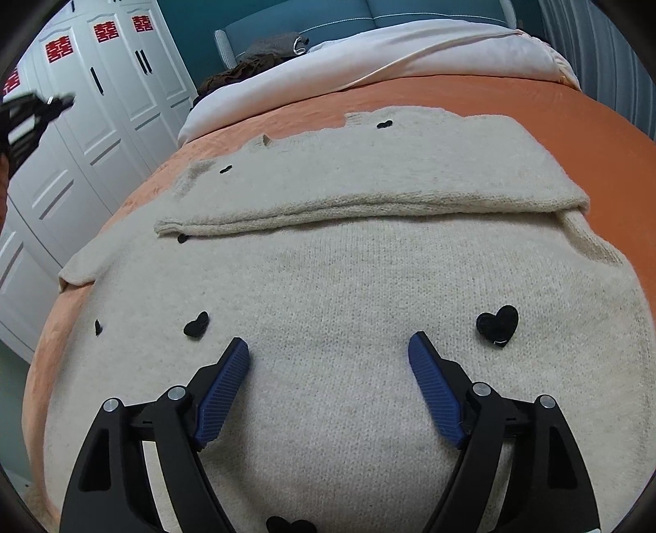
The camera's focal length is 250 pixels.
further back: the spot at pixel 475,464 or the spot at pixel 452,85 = The spot at pixel 452,85
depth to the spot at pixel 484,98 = 0.338 m
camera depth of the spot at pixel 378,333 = 0.109 m
